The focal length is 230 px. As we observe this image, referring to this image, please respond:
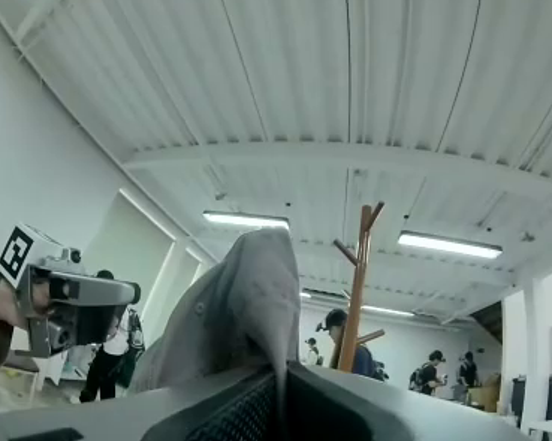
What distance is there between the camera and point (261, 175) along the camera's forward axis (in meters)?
2.496

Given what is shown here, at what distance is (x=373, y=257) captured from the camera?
3224mm

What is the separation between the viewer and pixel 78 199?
89.02 inches

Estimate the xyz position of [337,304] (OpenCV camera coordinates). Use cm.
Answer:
(131.8, 177.7, 450.3)

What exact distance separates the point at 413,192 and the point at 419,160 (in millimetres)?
513

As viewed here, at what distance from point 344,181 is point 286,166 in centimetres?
60.4

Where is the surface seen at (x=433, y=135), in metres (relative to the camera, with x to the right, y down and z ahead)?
(1.190, -0.689, 1.503)

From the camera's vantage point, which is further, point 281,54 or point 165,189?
point 165,189

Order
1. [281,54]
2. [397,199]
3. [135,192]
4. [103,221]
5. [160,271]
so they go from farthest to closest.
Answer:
[160,271] → [135,192] → [103,221] → [397,199] → [281,54]

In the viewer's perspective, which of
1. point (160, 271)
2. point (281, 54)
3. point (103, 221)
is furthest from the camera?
point (160, 271)

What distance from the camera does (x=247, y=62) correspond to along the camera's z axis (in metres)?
1.485

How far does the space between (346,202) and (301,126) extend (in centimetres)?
103.3

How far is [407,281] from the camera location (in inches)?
146.75

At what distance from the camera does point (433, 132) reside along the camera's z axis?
58.48 inches

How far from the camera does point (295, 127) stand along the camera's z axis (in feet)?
6.140

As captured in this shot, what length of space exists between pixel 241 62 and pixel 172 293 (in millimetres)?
4018

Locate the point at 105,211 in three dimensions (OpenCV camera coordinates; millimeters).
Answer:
(-2267, -177, 2641)

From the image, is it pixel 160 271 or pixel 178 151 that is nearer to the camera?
pixel 178 151

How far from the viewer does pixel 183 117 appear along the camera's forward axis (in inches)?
79.27

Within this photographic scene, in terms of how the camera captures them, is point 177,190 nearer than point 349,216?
No

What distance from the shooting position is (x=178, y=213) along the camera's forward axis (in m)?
3.660

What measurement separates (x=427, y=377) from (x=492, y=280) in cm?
180.7

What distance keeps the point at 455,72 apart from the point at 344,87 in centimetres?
73.7
